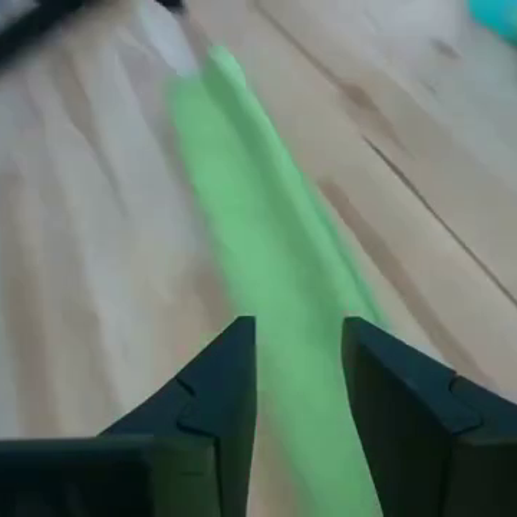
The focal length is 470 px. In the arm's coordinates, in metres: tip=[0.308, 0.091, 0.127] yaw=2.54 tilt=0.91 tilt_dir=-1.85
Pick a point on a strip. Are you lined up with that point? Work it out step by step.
Strip: pixel (269, 246)
Where the gripper would land if it went straight down: (399, 420)
Error right in the picture ≈ -0.069 m
Error up in the picture ≈ 0.111 m
Picture right, in the arm's axes = (cos(yaw), sin(yaw)) = (cos(2.54), sin(2.54)) = (-0.824, 0.566)
Picture up, in the arm's axes = (-sin(yaw), cos(yaw)) = (-0.566, -0.824)
Move = error right * picture right + error up * picture up = -0.069 * (-0.824, 0.566) + 0.111 * (-0.566, -0.824) = (-0.006, -0.131) m
Target = tip + move = (0.308, 0.091) + (-0.006, -0.131) = (0.302, -0.040) m
Distance to move = sqrt((-0.006)^2 + (-0.131)^2) = 0.131 m
Lined up (within 0.02 m)? 0.131 >= 0.02, so no
